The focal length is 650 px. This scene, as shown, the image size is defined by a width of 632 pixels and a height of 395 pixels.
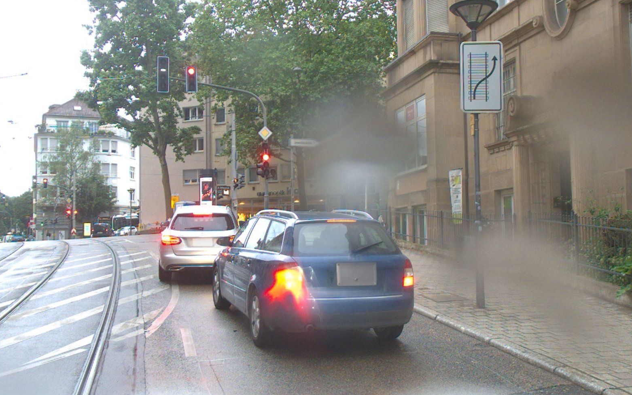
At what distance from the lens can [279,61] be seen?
44439 mm

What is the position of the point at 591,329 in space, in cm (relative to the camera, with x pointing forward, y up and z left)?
(791, -151, -331)

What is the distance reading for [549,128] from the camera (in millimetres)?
14588

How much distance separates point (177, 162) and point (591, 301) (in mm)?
58594

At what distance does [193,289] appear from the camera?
39.9 feet

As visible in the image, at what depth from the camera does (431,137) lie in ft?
64.7

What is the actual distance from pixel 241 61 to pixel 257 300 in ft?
156

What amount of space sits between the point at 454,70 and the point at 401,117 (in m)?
3.48

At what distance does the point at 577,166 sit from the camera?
13584 millimetres

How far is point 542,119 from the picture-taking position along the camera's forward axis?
51.0 ft

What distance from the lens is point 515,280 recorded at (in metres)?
12.3

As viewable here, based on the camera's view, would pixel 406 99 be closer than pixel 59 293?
No

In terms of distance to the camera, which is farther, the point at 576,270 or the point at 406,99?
the point at 406,99

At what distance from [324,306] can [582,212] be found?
8.80 metres

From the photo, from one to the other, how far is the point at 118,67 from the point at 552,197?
43743mm

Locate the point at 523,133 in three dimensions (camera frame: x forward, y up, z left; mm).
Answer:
(15533, 1432, -4890)

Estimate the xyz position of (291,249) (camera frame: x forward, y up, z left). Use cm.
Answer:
(677, -52, 25)

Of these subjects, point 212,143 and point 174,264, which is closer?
point 174,264

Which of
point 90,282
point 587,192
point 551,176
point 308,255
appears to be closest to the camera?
point 308,255

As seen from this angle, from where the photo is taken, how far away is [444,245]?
17.4m

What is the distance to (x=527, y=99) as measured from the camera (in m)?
15.6

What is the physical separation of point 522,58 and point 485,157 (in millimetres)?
2949

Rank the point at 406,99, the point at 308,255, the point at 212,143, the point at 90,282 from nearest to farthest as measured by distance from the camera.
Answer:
the point at 308,255 → the point at 90,282 → the point at 406,99 → the point at 212,143
